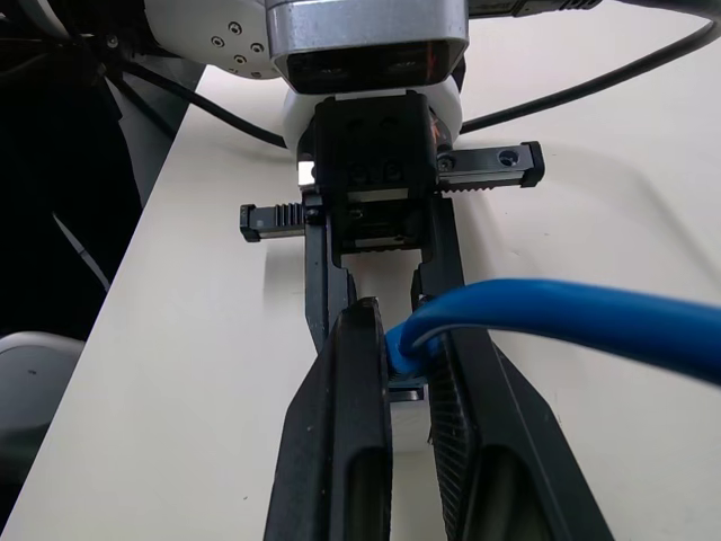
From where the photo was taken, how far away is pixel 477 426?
0.061 m

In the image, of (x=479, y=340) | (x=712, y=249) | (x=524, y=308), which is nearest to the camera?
(x=524, y=308)

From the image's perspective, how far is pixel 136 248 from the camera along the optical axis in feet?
0.710

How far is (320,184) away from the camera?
0.128 m

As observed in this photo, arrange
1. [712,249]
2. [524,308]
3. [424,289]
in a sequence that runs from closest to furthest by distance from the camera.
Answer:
[524,308] < [424,289] < [712,249]

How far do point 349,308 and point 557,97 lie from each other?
169 millimetres

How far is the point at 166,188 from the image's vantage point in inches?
9.36

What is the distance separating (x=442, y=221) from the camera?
135 millimetres

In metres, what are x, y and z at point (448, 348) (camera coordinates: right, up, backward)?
(0.015, -0.013, -0.073)

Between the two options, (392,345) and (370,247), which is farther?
(370,247)

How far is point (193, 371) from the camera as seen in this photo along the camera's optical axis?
0.174m

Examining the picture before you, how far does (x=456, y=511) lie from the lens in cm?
6.7

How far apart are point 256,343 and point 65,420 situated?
7.8 cm

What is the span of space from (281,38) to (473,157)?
0.072 m

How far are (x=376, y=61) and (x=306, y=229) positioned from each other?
5.8cm

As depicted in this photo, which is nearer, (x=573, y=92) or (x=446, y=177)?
(x=446, y=177)

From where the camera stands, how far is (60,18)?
190 millimetres

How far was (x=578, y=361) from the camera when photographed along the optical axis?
16.5cm

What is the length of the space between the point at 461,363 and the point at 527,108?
17.9 cm

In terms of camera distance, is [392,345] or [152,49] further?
[152,49]

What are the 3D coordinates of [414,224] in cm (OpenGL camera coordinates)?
(2.0, 1.6, -15.0)

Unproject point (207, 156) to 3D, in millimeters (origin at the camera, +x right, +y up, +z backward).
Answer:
(-82, 64, -247)

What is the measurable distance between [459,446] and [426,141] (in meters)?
0.090
